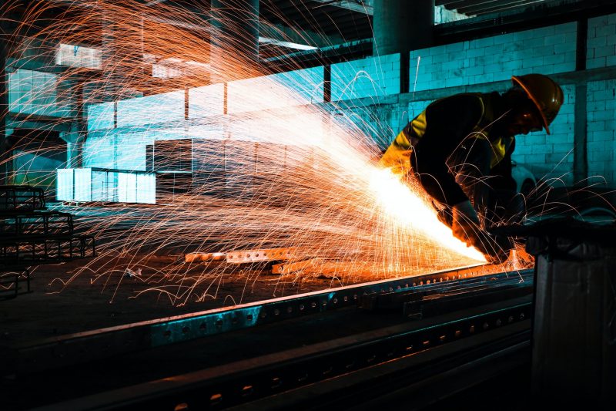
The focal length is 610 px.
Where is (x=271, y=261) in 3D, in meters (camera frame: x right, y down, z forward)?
(-0.39, 0.60, 6.43)

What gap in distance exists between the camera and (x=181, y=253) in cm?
760

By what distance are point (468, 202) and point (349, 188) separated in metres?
2.80

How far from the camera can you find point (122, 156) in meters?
18.7

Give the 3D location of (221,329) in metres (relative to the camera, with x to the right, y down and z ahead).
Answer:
(-0.44, 0.63, 3.10)

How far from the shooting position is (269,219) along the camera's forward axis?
960 cm

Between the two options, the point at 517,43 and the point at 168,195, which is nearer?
the point at 517,43

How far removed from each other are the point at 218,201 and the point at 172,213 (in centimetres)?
104

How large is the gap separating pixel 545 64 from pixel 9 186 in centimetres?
754

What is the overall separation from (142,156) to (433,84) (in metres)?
11.0

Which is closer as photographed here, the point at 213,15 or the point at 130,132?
the point at 213,15

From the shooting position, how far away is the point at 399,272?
5.89 meters

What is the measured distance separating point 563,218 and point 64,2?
70.9 ft

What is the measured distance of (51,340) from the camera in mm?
2580

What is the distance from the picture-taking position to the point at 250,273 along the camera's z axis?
5848mm

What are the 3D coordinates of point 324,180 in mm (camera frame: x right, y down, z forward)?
(211, -324, 7742)

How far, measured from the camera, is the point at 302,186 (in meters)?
11.5

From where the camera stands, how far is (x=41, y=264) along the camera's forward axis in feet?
17.4

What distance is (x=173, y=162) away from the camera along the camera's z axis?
17266 mm

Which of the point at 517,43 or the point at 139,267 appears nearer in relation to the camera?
the point at 139,267

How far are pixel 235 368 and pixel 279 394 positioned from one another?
0.20 meters

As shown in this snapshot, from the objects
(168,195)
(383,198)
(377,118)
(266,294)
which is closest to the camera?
(266,294)

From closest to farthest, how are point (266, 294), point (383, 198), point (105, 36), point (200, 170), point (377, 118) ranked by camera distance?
point (266, 294)
point (383, 198)
point (377, 118)
point (200, 170)
point (105, 36)
